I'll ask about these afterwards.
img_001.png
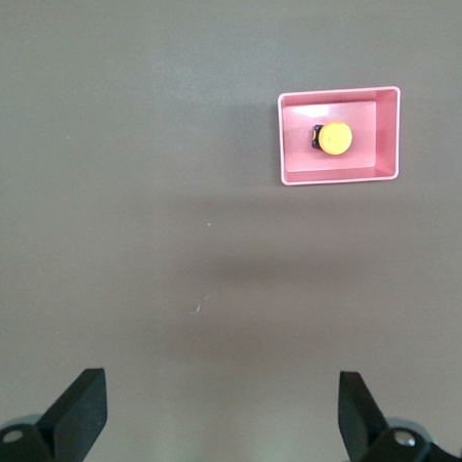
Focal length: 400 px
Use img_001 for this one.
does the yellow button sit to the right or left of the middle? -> right
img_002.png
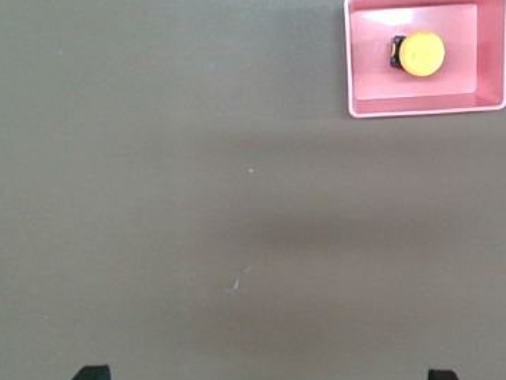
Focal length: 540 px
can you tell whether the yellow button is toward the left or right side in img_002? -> right
